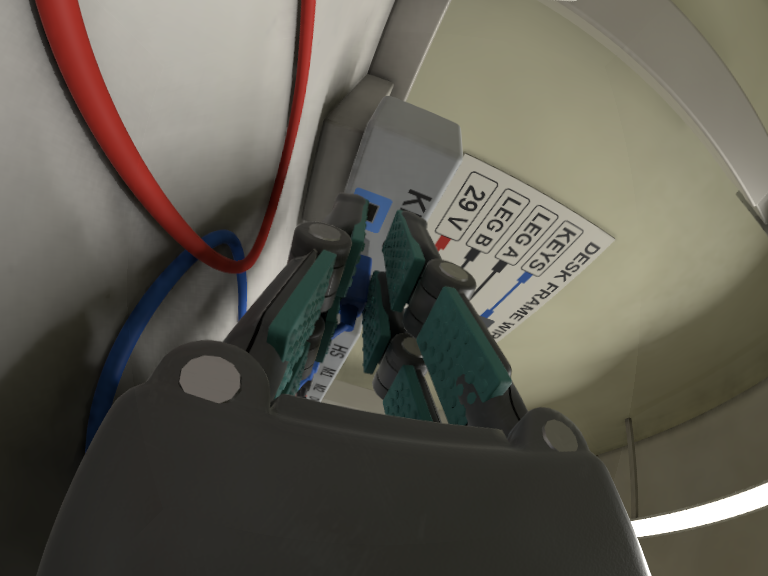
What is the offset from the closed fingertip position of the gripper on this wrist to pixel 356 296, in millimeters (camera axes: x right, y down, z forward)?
(-4, 9, 12)

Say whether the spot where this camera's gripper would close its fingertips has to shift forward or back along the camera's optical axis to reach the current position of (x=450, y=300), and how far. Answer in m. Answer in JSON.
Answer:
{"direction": "back", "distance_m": 0.048}

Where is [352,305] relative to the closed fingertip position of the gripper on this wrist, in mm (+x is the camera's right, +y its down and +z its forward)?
(-6, 13, 13)

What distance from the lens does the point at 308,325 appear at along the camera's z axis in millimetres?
67

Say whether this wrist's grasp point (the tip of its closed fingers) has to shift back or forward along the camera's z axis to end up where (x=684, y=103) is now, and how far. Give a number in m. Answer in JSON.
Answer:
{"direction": "forward", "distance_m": 0.034}

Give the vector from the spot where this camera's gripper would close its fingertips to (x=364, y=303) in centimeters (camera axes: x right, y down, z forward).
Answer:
(-0.1, 1.2, 1.3)

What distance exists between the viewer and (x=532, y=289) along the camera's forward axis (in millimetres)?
577

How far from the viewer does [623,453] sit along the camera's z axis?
140.0 cm

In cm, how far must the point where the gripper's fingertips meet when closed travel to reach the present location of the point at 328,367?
26.5

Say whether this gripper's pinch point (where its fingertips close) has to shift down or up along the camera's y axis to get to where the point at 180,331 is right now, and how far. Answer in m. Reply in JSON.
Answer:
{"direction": "down", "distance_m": 0.017}

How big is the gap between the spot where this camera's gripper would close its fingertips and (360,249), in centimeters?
3.7

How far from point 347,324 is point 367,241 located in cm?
4.8

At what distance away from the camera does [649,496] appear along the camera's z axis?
1.083 m

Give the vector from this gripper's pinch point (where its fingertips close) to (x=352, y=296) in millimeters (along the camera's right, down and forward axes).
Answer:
(-6, 9, 12)

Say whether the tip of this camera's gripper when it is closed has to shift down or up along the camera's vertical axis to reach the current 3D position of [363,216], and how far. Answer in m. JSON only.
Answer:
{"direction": "up", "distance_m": 0.019}

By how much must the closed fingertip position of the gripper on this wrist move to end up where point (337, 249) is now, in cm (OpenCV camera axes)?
(-0.4, -0.4, -4.8)

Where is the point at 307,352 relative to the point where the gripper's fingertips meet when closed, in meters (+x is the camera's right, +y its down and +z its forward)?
(-0.015, 0.024, -0.035)

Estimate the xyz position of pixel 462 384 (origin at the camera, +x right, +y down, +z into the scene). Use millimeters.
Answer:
(17, 21, 69)
